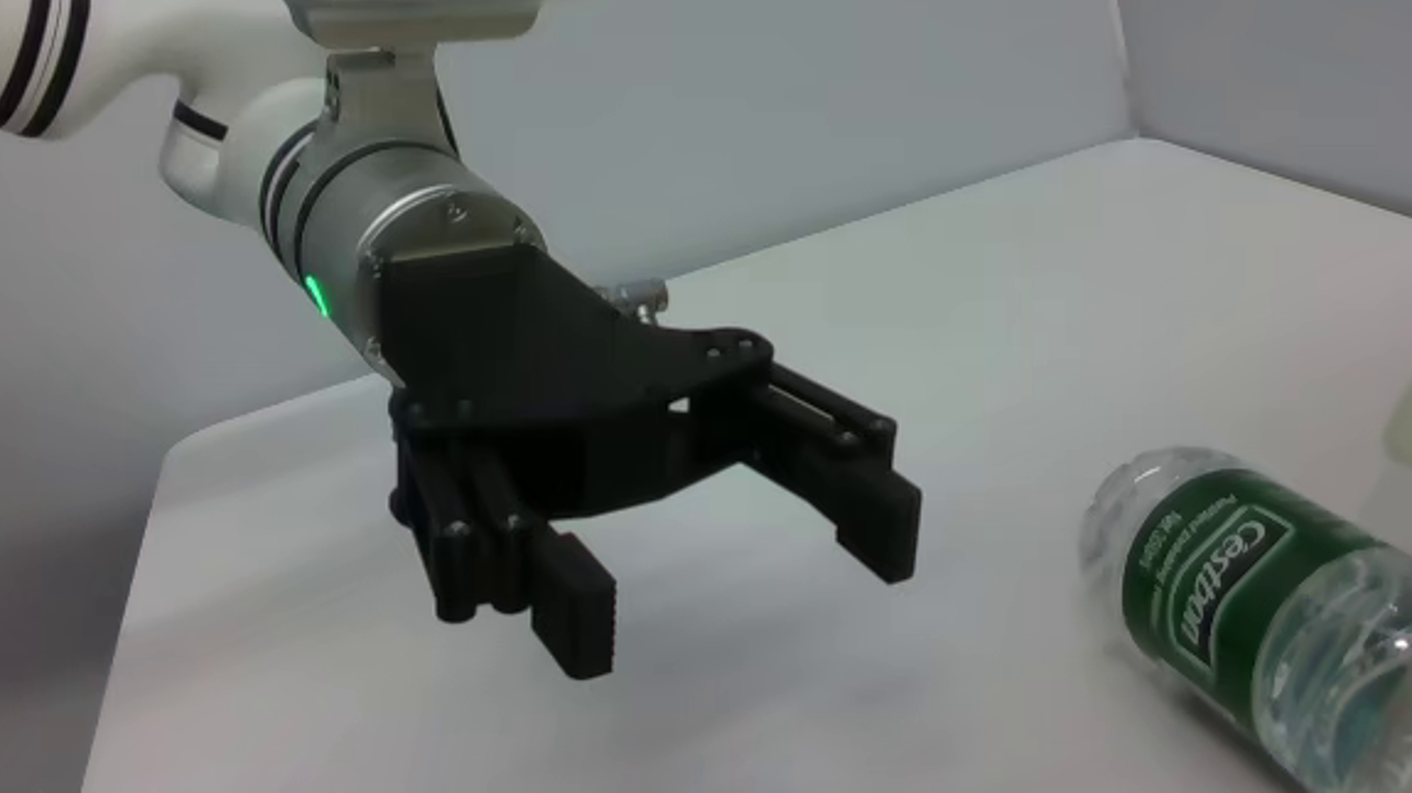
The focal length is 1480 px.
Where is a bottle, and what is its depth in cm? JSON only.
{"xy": [1275, 597], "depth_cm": 36.2}
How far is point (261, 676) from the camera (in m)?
0.546
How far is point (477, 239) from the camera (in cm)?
39.6
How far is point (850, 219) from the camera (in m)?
0.893
